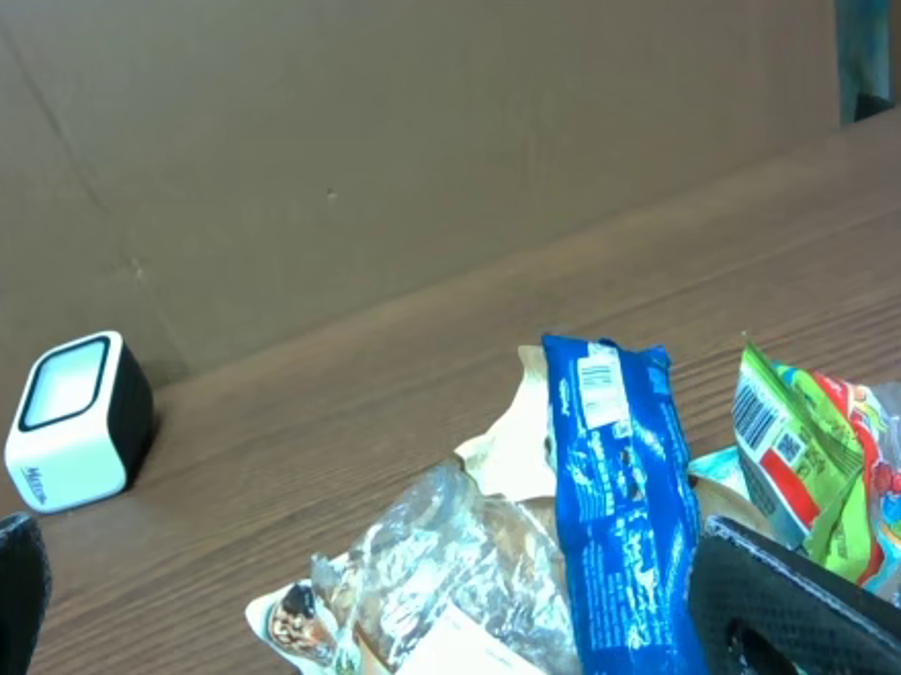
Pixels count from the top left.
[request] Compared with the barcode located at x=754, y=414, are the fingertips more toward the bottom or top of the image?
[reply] bottom
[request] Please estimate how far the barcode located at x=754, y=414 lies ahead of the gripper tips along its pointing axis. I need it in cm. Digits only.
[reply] 15.3
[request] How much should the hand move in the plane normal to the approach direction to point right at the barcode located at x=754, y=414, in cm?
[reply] right 15.6, then down 7.8
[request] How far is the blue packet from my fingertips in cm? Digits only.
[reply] 18.1
